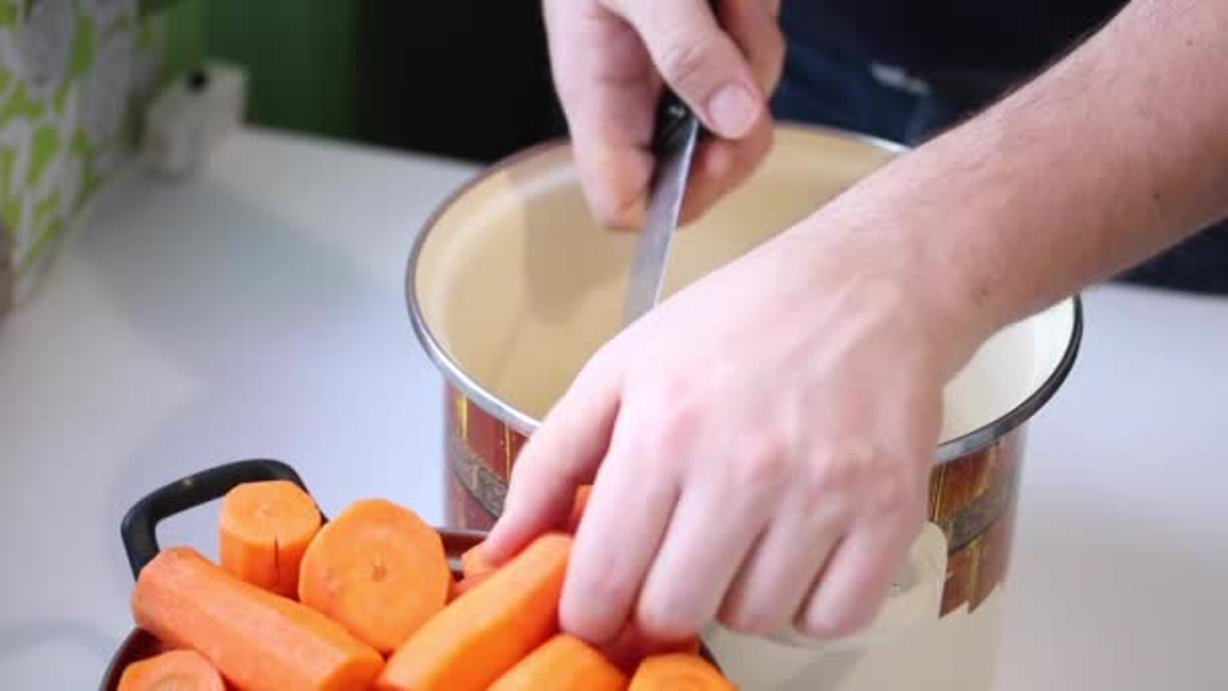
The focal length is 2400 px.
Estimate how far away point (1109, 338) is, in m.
1.009
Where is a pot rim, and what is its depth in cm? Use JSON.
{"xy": [532, 425], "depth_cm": 68.3}
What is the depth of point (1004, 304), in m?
0.669
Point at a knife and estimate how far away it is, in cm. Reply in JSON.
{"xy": [661, 203], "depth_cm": 82.5}
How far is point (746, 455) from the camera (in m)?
0.615
